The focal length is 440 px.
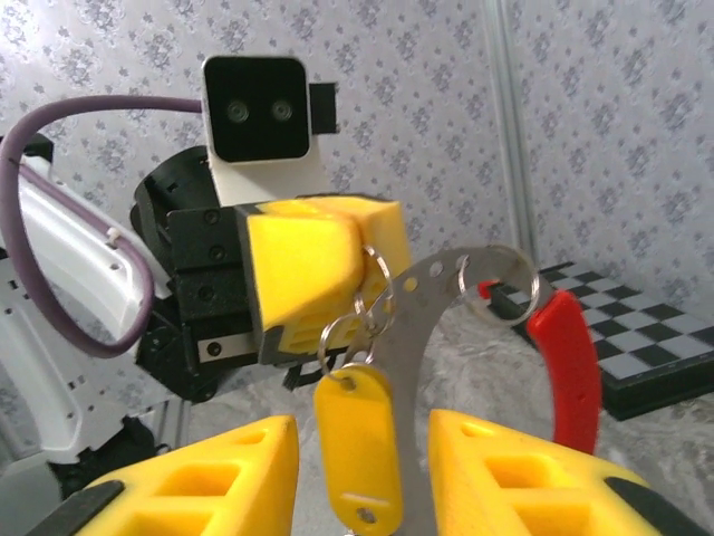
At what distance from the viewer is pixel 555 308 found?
0.435ft

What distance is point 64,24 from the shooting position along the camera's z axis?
2.021ft

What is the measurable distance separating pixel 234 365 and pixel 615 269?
0.745 meters

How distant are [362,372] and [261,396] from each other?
0.654 meters

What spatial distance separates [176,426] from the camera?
2.265 feet

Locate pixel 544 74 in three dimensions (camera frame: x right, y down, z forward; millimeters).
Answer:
(326, -340, 756)

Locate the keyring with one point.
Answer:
(359, 447)

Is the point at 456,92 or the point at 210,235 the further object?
the point at 456,92

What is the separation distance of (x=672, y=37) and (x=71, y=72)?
82.1 centimetres

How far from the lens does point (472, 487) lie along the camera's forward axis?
6.5 cm

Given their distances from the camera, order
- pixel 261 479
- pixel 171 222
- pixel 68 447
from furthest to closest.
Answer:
pixel 68 447, pixel 171 222, pixel 261 479

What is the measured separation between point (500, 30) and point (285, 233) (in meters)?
0.850

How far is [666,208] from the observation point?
2.039ft

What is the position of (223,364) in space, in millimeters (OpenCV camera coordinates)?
(-56, 40, 180)

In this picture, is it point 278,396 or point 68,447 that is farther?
point 278,396

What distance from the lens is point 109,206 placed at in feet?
2.258

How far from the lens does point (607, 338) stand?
1.858 ft

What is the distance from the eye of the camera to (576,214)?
0.790 metres
